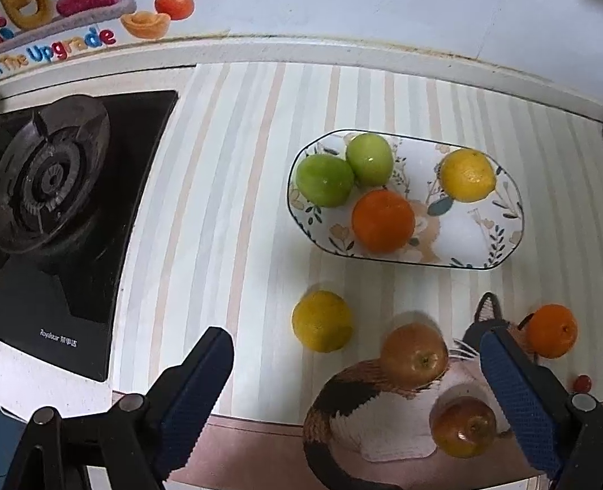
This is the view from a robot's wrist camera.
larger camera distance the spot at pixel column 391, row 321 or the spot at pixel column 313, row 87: The spot at pixel column 313, row 87.
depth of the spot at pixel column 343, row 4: 37.3 centimeters.
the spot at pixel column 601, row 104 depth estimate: 40.1 centimeters.
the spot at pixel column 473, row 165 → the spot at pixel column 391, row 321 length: 18.9 centimeters.
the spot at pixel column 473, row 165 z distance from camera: 33.0 centimeters.
